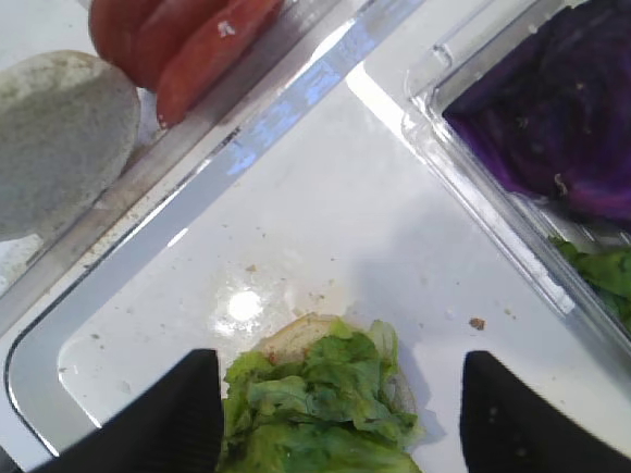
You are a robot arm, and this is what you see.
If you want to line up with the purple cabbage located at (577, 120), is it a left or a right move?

Right

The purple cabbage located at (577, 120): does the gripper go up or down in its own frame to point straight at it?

Up

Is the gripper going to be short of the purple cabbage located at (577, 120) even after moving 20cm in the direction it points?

No

